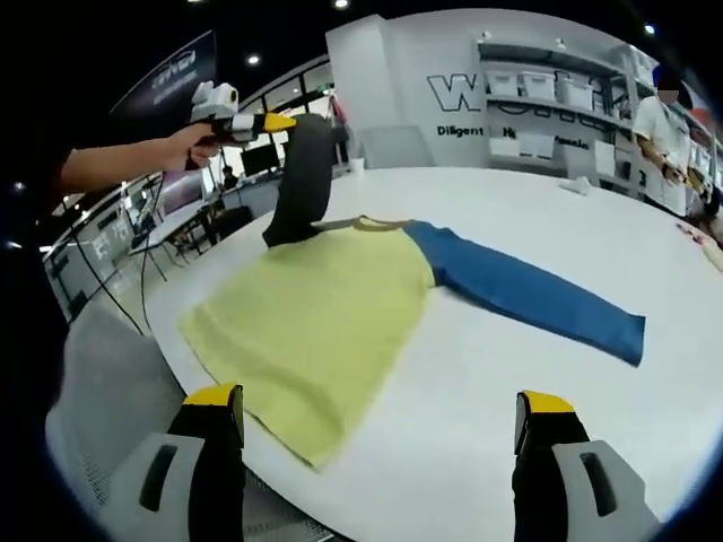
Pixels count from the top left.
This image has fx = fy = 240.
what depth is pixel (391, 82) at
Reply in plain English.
Approximately 74.8 inches.
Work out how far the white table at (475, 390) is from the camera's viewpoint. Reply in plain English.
Looks like 6.8 inches.
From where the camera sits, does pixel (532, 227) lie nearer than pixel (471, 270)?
no
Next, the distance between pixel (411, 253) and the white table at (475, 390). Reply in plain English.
~9.1 inches
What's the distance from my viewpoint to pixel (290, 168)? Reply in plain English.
It's 12.7 inches away.
